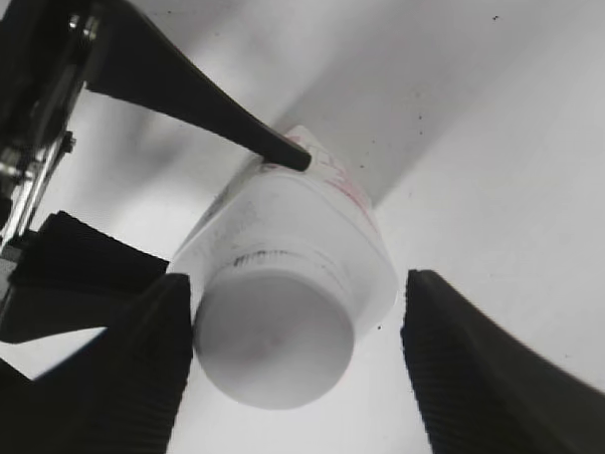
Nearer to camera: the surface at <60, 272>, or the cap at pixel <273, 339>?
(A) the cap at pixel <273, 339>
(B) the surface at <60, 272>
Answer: A
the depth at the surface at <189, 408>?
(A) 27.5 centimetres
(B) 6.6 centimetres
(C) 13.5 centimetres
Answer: A
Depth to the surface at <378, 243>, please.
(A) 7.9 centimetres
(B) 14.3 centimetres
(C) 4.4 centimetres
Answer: B
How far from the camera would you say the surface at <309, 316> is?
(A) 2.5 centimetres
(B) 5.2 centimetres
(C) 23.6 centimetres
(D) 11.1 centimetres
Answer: D
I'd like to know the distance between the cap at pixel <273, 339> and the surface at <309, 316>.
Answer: 1.0 centimetres
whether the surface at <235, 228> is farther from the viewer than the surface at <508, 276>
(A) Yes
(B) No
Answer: B
